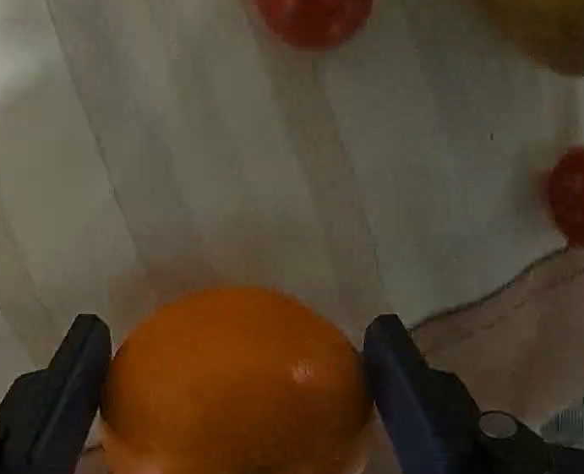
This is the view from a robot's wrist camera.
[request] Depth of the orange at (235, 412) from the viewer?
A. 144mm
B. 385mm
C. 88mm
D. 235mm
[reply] C
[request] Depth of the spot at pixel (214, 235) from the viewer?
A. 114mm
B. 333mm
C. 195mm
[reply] A
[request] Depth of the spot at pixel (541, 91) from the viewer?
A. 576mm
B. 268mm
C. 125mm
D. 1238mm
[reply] C
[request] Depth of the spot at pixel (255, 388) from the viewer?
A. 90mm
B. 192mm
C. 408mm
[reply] A
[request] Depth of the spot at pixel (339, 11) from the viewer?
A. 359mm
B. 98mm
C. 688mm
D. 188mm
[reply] B
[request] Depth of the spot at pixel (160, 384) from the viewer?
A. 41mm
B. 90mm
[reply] B
